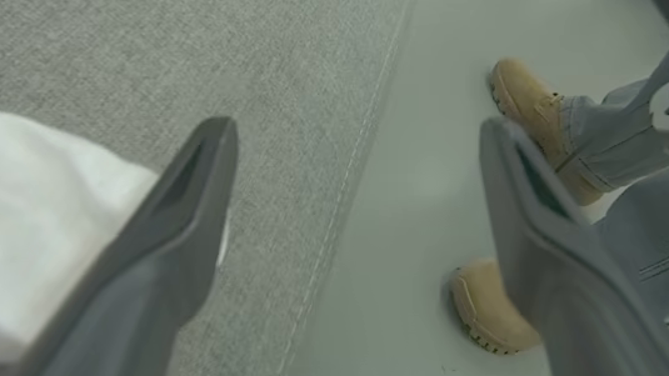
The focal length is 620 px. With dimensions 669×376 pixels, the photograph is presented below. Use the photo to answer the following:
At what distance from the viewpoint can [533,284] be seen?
0.275 feet

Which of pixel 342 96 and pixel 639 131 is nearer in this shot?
pixel 342 96

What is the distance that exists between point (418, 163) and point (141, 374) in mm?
792

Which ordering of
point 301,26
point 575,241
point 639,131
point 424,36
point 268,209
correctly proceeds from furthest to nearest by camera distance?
point 424,36
point 639,131
point 301,26
point 268,209
point 575,241

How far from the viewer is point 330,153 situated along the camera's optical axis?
0.24m

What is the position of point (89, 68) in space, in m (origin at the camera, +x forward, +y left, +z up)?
(0.169, 0.069, 0.034)

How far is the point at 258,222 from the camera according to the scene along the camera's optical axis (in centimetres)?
20.0

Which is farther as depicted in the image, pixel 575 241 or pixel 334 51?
pixel 334 51

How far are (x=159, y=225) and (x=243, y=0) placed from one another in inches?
6.42

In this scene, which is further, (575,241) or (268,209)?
(268,209)

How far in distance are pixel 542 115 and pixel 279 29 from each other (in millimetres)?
842

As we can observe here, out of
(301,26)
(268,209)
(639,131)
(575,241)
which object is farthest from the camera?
(639,131)

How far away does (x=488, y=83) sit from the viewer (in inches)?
42.69

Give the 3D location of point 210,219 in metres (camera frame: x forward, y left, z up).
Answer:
(0.089, 0.018, -0.004)

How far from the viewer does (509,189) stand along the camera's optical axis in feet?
0.29

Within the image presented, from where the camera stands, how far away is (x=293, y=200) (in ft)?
0.71

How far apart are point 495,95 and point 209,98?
0.93m

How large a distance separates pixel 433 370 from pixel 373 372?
0.279 feet

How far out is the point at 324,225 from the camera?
0.739 ft

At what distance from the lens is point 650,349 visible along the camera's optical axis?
6.8 centimetres

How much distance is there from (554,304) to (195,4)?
168 mm

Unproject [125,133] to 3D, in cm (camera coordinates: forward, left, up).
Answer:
(17.1, 5.9, 1.6)

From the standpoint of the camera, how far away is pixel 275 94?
22.3 cm
